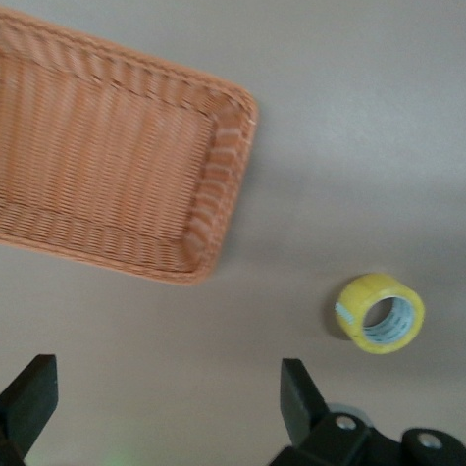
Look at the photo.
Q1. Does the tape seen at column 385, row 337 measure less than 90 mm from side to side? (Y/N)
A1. N.

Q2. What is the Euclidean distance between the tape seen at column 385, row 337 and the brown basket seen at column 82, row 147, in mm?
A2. 515 mm.

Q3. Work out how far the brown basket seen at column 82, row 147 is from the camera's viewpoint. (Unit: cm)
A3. 47.2 cm.

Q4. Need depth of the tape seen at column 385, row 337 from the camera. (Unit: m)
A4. 0.575 m.

